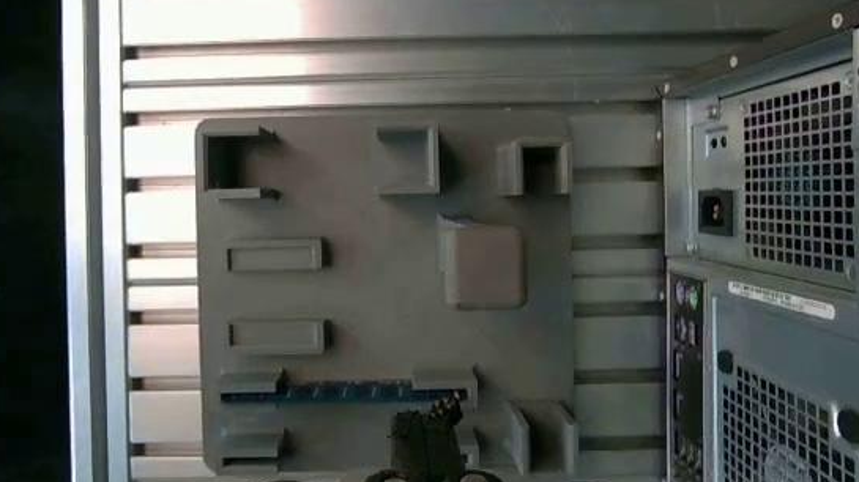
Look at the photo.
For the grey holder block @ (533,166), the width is 0.041 metres.
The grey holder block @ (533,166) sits 0.351 metres from the camera.
